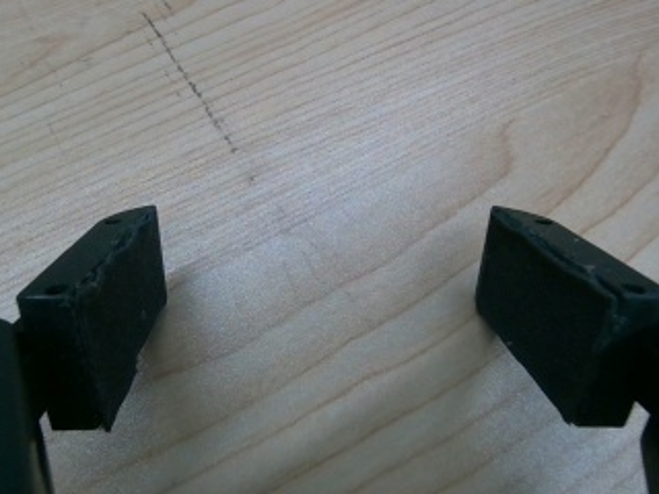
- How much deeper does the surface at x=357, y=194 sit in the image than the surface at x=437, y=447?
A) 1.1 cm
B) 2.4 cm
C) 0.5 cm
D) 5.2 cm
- B
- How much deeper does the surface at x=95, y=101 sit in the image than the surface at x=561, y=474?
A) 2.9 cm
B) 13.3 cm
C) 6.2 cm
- A
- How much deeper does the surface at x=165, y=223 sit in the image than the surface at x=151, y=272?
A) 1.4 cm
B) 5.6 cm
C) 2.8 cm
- C
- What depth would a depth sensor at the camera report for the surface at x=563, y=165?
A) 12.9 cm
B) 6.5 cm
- A
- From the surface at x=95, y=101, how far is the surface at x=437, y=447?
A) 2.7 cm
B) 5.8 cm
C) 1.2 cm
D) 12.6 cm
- D
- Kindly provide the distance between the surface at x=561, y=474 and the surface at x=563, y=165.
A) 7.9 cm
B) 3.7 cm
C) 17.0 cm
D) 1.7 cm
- A
